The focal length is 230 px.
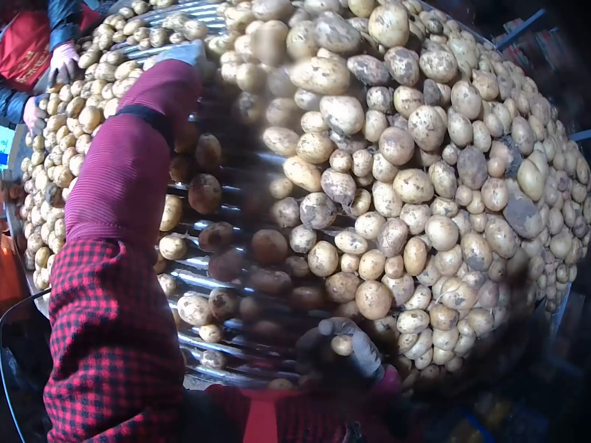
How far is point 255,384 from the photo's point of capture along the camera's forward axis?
344mm

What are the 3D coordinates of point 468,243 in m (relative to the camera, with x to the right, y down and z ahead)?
(0.250, 0.030, 0.255)

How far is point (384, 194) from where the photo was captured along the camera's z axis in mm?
307

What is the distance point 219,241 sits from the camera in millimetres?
297

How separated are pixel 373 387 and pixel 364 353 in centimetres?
10.9

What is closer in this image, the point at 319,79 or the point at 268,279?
the point at 319,79

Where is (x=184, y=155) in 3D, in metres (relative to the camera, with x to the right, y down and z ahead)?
(-0.169, -0.104, 0.312)

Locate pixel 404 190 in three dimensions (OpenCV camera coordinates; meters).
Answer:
(0.144, -0.041, 0.272)

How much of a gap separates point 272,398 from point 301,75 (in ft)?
1.243

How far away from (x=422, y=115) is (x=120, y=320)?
336 mm

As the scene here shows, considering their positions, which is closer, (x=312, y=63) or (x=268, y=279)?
(x=312, y=63)

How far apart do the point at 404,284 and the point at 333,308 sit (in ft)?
0.373

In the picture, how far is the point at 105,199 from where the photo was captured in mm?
127

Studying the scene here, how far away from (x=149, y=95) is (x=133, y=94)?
22 millimetres

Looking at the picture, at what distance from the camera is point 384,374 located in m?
0.267

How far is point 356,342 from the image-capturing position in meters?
0.223

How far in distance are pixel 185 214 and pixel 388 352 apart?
408 millimetres

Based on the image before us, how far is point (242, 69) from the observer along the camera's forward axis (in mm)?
263

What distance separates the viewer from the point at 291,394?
0.212 m

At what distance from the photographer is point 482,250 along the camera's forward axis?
0.780ft
